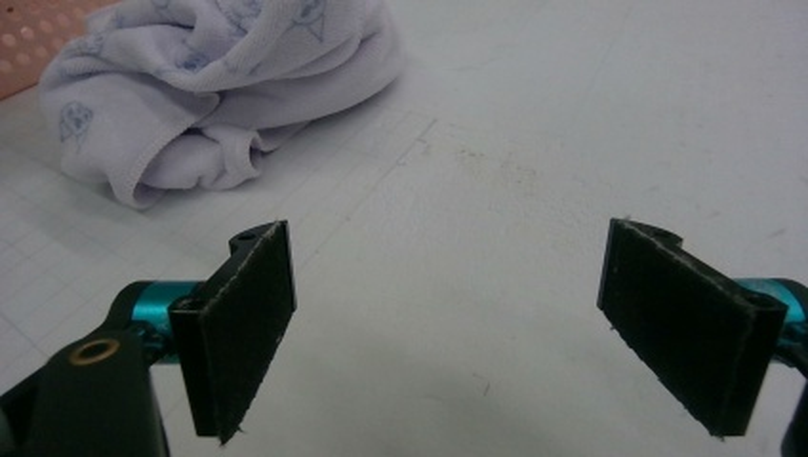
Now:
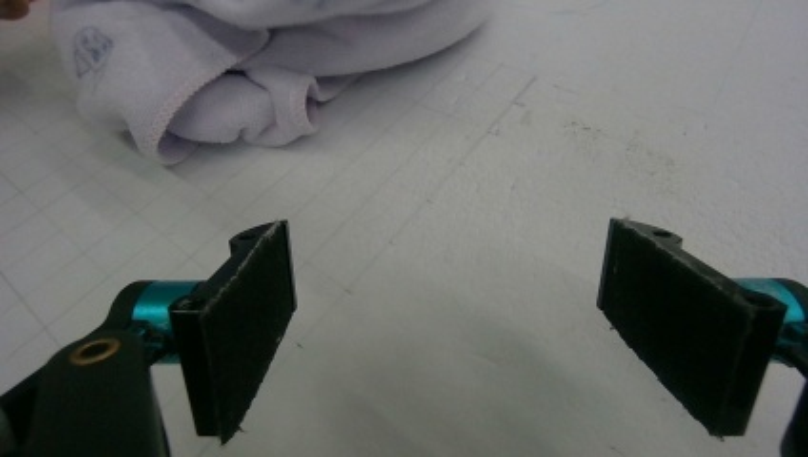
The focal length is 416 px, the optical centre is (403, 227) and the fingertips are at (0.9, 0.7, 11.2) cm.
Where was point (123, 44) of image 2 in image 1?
[102, 113]
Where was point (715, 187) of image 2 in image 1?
[565, 187]
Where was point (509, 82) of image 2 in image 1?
[415, 125]
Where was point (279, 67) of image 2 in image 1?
[228, 124]
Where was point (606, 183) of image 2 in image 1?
[484, 192]
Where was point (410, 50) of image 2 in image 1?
[333, 103]
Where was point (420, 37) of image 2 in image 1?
[339, 92]
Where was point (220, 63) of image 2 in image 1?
[182, 123]
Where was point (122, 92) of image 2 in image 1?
[103, 150]
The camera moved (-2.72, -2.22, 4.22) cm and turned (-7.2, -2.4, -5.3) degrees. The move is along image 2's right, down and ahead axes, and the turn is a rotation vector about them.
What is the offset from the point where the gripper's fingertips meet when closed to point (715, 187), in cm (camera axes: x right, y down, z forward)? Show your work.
In image 1: (565, 187)
Lens distortion: small
With the camera's turn undone = (565, 187) rotated by (7.2, 2.4, 5.3) degrees = (594, 149)
Disparity in x = 594 - 715 = -121 px
Pixels from centre = 594 - 403 = 191 px
Depth = (focal length * move right - pixels from centre * move ahead) / disparity = (416 * (-2.72) - 191 * 4.22) / (-121) = (-1131.52 - 806.02) / (-121) = -1937.54 / (-121) = 16.0 cm
Right of the camera = (x - centre x) * depth / focal length = (715 - 403) * 16.0 / 416 = 12.0 cm
Down from the camera = (y - centre y) * depth / focal length = (187 - 227) * 16.0 / 416 = -1.5 cm
From the fingertips = (right, down, depth) - fingertips = (12.0, -1.5, 16.0) - (0.9, 0.7, 11.2) = (11.1, -2.2, 4.8) cm
Between the fingers? no
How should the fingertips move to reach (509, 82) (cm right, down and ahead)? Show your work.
In image 1: (415, 125)
Lens distortion: small
With the camera's turn undone = (415, 125) rotated by (7.2, 2.4, 5.3) degrees = (446, 70)
Disparity in x = 446 - 509 = -63 px
Pixels from centre = 446 - 403 = 43 px
Depth = (focal length * move right - pixels from centre * move ahead) / disparity = (416 * (-2.72) - 43 * 4.22) / (-63) = (-1131.52 - 181.46) / (-63) = -1312.98 / (-63) = 20.8 cm
Right of the camera = (x - centre x) * depth / focal length = (509 - 403) * 20.8 / 416 = 5.3 cm
Down from the camera = (y - centre y) * depth / focal length = (82 - 227) * 20.8 / 416 = -7.2 cm
From the fingertips = (right, down, depth) - fingertips = (5.3, -7.2, 20.8) - (0.9, 0.7, 11.2) = (4.4, -7.9, 9.6) cm
Between the fingers? no
